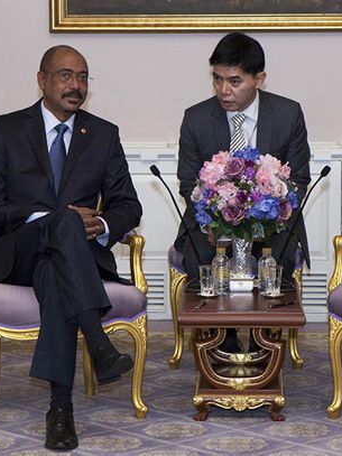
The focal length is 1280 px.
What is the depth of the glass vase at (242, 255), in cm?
535.9
